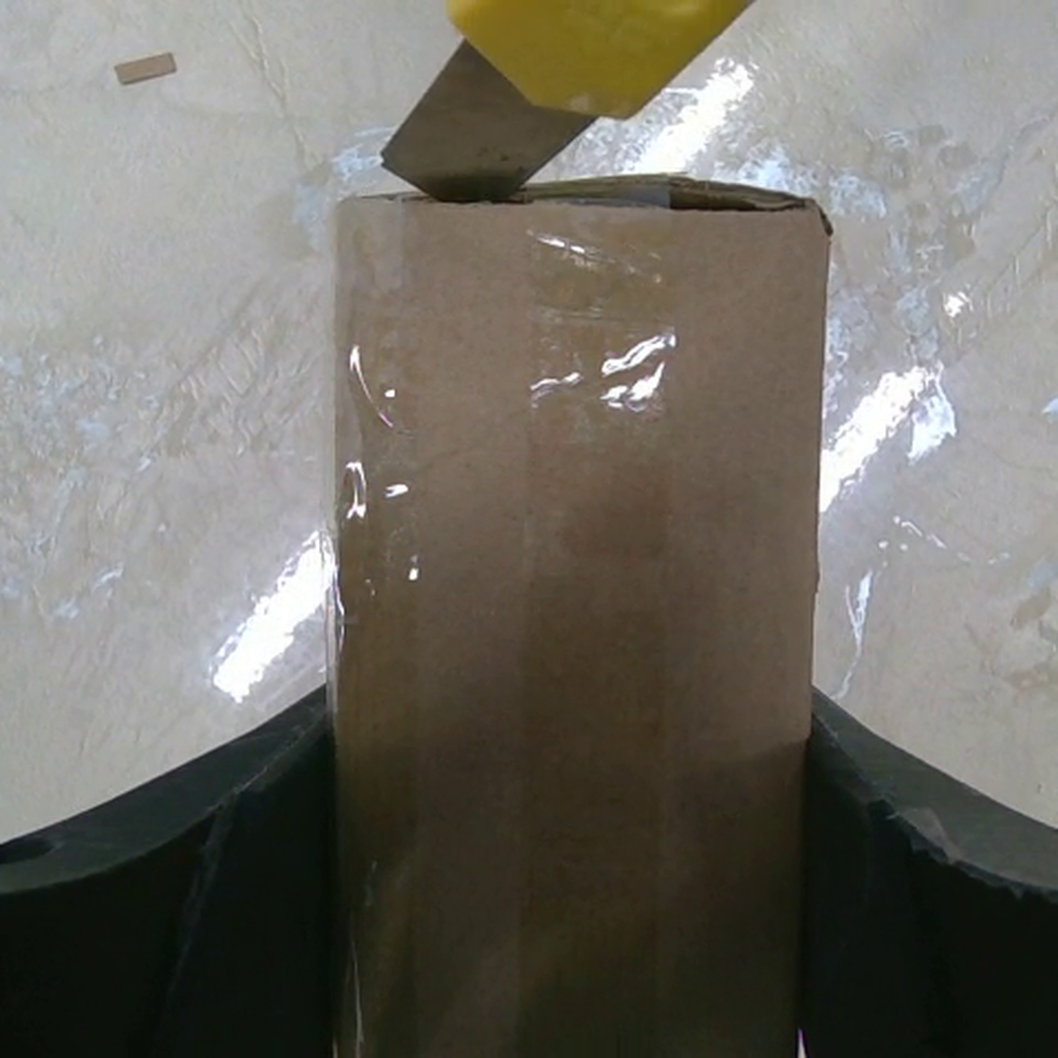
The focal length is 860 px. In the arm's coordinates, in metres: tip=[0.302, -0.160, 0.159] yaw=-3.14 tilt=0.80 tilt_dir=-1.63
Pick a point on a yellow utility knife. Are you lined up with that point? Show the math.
Yellow utility knife: pixel (543, 67)
Going straight down, the gripper lands at: (575, 677)
Offset right in the picture ≈ -0.005 m
Offset up in the picture ≈ 0.071 m
Picture right, in the arm's axes = (cos(yaw), sin(yaw)) = (cos(-3.14), sin(-3.14)) = (-1.000, -0.002)
Picture up, in the arm's axes = (-sin(yaw), cos(yaw)) = (0.002, -1.000)
Move = offset right · picture right + offset up · picture up = -0.005 · (-1.000, -0.002) + 0.071 · (0.002, -1.000) = (0.005, -0.071) m
Goal = tip + move = (0.302, -0.160) + (0.005, -0.071) = (0.307, -0.231) m
Distance to move = √(0.005² + (-0.071)²) = 0.071 m
Lined up (within 0.02 m)? 0.071 ≥ 0.02, so no
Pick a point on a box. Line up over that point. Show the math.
Box: pixel (580, 364)
Going straight down, the gripper lands at: (575, 677)
Offset right in the picture ≈ -0.001 m
Offset up in the picture ≈ 0.047 m
Picture right, in the arm's axes = (cos(yaw), sin(yaw)) = (cos(-3.14), sin(-3.14)) = (-1.000, -0.002)
Picture up, in the arm's axes = (-sin(yaw), cos(yaw)) = (0.002, -1.000)
Move = offset right · picture right + offset up · picture up = -0.001 · (-1.000, -0.002) + 0.047 · (0.002, -1.000) = (0.001, -0.047) m
Goal = tip + move = (0.302, -0.160) + (0.001, -0.047) = (0.303, -0.207) m
Distance to move = √(0.001² + (-0.047)²) = 0.047 m
Lined up before moving (within 0.02 m)? 0.047 ≥ 0.02, so no
